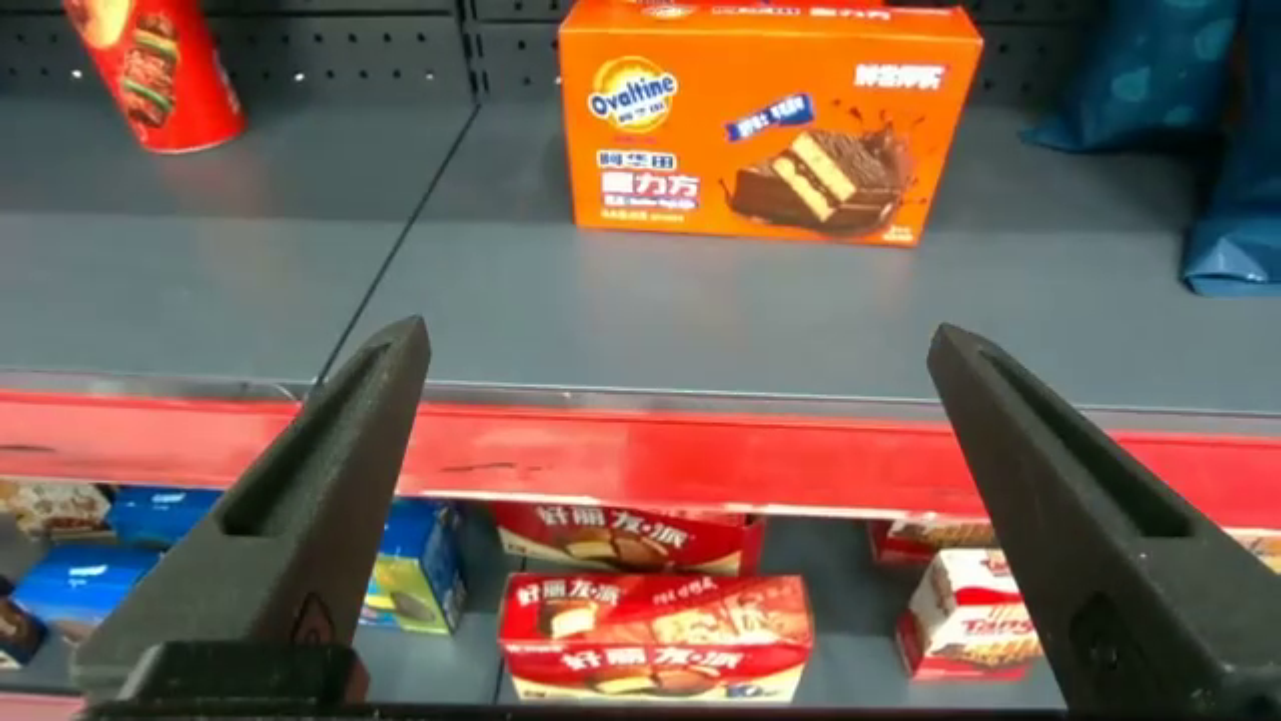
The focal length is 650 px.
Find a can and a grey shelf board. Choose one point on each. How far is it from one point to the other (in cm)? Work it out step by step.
Can: pixel (149, 41), depth ≈ 33.7 cm
Grey shelf board: pixel (629, 317), depth ≈ 26.3 cm
Offset in the image plane ≈ 29.2 cm
Depth offset = 33.7 - 26.3 = 7.4 cm
Straight-line distance = sqrt(offset in the image plane^2 + depth offset^2) = sqrt(29.2^2 + 7.4^2) = 30.1 cm
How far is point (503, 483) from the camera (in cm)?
25.8
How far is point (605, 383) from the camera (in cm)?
23.8
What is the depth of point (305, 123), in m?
0.40
